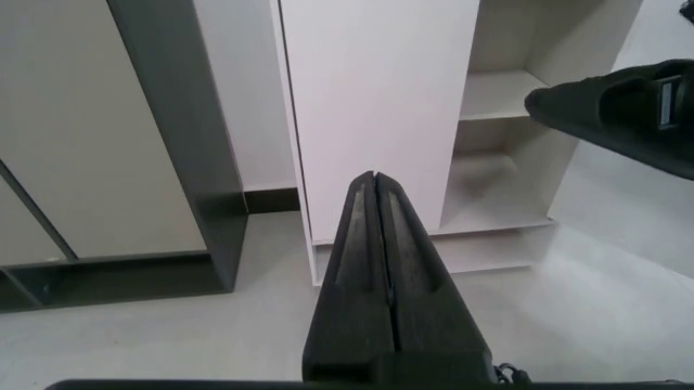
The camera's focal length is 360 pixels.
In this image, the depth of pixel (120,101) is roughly 464 millimetres.
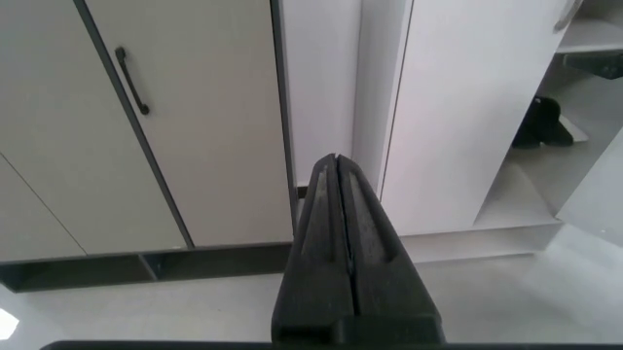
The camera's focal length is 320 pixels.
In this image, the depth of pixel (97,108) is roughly 498 millimetres.
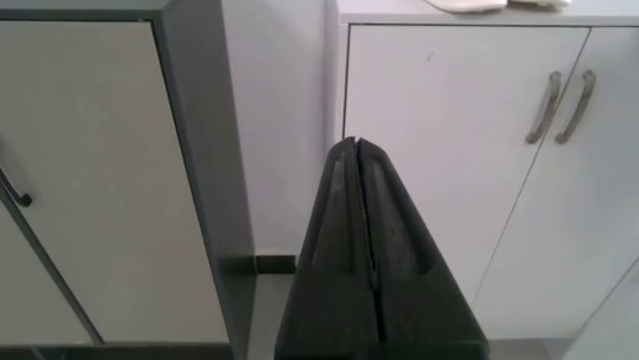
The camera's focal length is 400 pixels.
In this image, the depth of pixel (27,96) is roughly 421 millimetres.
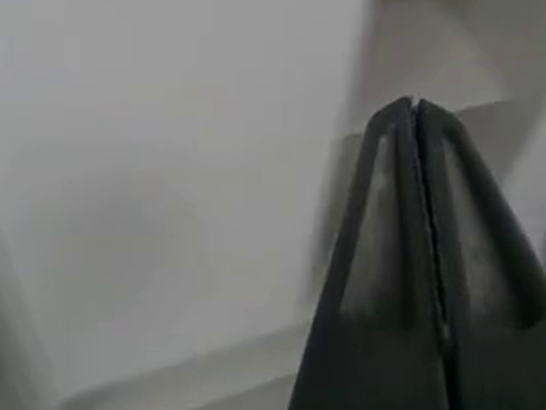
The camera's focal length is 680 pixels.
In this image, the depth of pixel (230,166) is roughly 448 millimetres.
